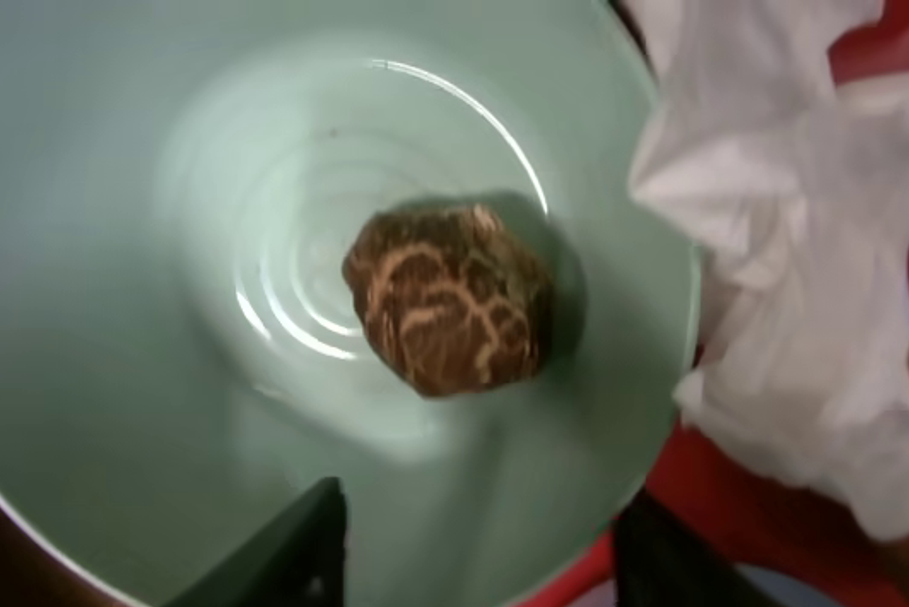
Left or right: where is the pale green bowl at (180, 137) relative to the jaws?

left

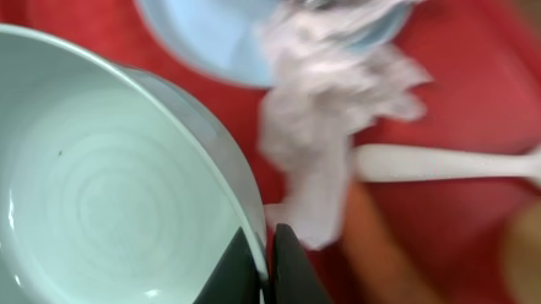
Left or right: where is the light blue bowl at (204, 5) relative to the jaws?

left

